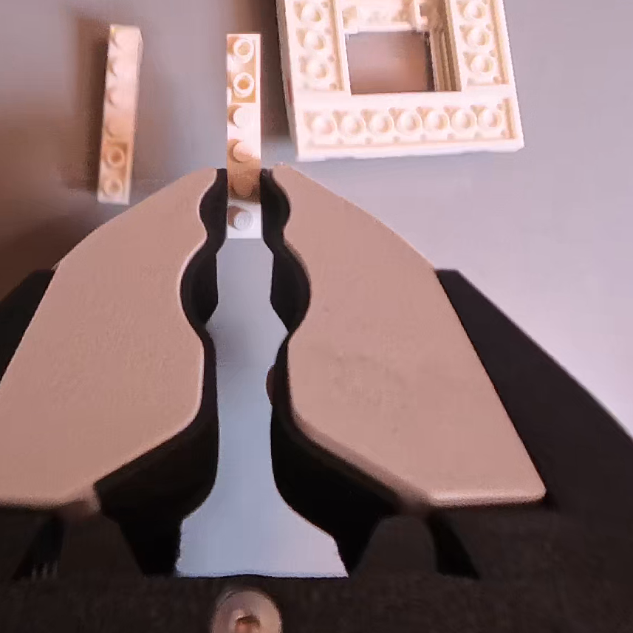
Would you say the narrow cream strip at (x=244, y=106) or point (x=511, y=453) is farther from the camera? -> The narrow cream strip at (x=244, y=106)
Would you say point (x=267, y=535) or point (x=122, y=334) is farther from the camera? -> Point (x=267, y=535)
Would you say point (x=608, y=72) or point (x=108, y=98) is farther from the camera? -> Point (x=608, y=72)
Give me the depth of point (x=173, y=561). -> 16.0 centimetres
